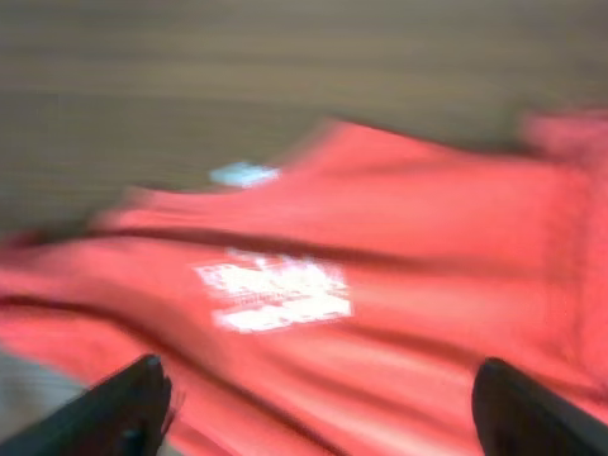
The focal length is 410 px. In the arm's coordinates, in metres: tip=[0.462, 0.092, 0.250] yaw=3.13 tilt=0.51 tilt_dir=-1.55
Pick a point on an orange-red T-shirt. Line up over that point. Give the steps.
Orange-red T-shirt: at (336, 291)
Going straight down, the gripper lands at: (325, 292)
Error right in the picture ≈ 0.009 m
Error up in the picture ≈ 0.001 m
Picture right, in the arm's axes = (cos(yaw), sin(yaw)) = (cos(3.13), sin(3.13)) = (-1.000, 0.012)
Picture up, in the arm's axes = (-sin(yaw), cos(yaw)) = (-0.012, -1.000)
Move = error right × picture right + error up × picture up = 0.009 × (-1.000, 0.012) + 0.001 × (-0.012, -1.000) = (-0.009, -0.001) m
Target = tip + move = (0.462, 0.092) + (-0.009, -0.001) = (0.453, 0.091) m
Length of the move = √((-0.009)² + (-0.001)²) = 0.009 m
Lined up to begin with (within 0.02 m)? 0.009 < 0.02, so yes
